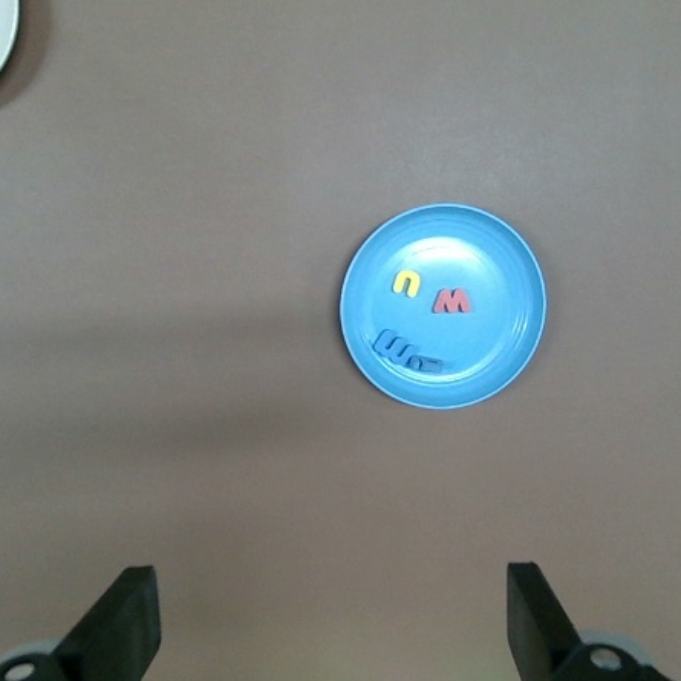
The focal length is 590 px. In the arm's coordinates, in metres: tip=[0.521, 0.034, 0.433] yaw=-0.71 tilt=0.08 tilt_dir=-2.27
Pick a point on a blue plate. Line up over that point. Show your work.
Blue plate: at (443, 300)
Going straight down, the gripper lands at: (357, 332)
Offset right in the picture ≈ 0.084 m
Offset up in the picture ≈ 0.029 m
Picture right, in the arm's axes = (cos(yaw), sin(yaw)) = (cos(-0.71), sin(-0.71)) = (0.758, -0.652)
Picture up, in the arm's axes = (-sin(yaw), cos(yaw)) = (0.652, 0.758)
Move = offset right × picture right + offset up × picture up = 0.084 × (0.758, -0.652) + 0.029 × (0.652, 0.758) = (0.083, -0.033) m
Goal = tip + move = (0.521, 0.034) + (0.083, -0.033) = (0.604, 0.001) m
Distance to move = √(0.083² + (-0.033)²) = 0.089 m
Lined up to begin with (within 0.02 m)? 0.089 ≥ 0.02, so no
